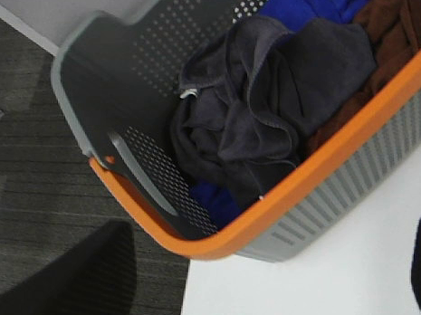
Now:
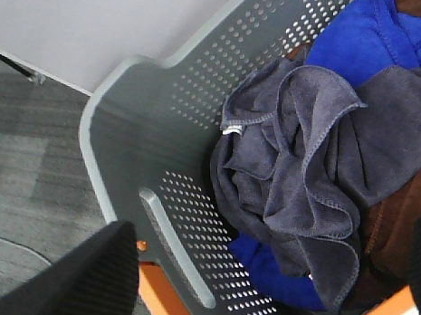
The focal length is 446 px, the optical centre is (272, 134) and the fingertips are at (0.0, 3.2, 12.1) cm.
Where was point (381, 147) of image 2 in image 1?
[313, 83]
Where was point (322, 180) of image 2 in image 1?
[266, 111]
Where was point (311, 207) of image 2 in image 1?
[257, 131]
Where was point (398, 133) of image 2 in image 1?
[326, 70]
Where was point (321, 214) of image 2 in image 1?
[265, 136]
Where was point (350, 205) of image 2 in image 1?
[290, 127]
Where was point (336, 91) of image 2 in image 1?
[271, 31]
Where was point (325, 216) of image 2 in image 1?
[269, 137]
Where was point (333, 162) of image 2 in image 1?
[275, 100]
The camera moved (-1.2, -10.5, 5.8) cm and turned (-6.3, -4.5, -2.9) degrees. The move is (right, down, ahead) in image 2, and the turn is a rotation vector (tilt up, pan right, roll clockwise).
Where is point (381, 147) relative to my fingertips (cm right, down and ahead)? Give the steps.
In image 1: (313, 83)
Lens distortion: small
Without the rotation = (313, 83) rotated by (6.3, 4.5, 2.9) degrees = (354, 35)
Disparity in y = 35 − 147 = -112 px
Pixels from centre = 35 − 134 = -99 px
Depth = (focal length × move down − pixels from centre × move ahead) ÷ disparity = (446 × (-10.5) − (-99) × 5.8) ÷ (-112) = (-4683 − (-574.2)) ÷ (-112) = -4108.8 ÷ (-112) = 36.7 cm
Right of the camera = (x − centre x) × depth ÷ focal length = (381 − 272) × 36.7 ÷ 446 = 9.0 cm
Down from the camera = (y − centre y) × depth ÷ focal length = (147 − 134) × 36.7 ÷ 446 = 1.1 cm
From the fingertips = (right, down, depth) − fingertips = (9.0, 1.1, 36.7) − (0.0, 3.2, 12.1) = (9.0, -2.1, 24.6) cm
Between the fingers? no
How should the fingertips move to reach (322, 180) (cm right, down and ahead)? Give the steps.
In image 1: (266, 111)
Lens distortion: small
Without the rotation = (266, 111) rotated by (6.3, 4.5, 2.9) degrees = (304, 62)
Disparity in y = 62 − 180 = -118 px
Pixels from centre = 62 − 134 = -72 px
Depth = (focal length × move down − pixels from centre × move ahead) ÷ disparity = (446 × (-10.5) − (-72) × 5.8) ÷ (-118) = (-4683 − (-417.6)) ÷ (-118) = -4265.4 ÷ (-118) = 36.1 cm
Right of the camera = (x − centre x) × depth ÷ focal length = (322 − 272) × 36.1 ÷ 446 = 4.0 cm
Down from the camera = (y − centre y) × depth ÷ focal length = (180 − 134) × 36.1 ÷ 446 = 3.7 cm
From the fingertips = (right, down, depth) − fingertips = (4.0, 3.7, 36.1) − (0.0, 3.2, 12.1) = (4.0, 0.5, 24.0) cm
Between the fingers? no
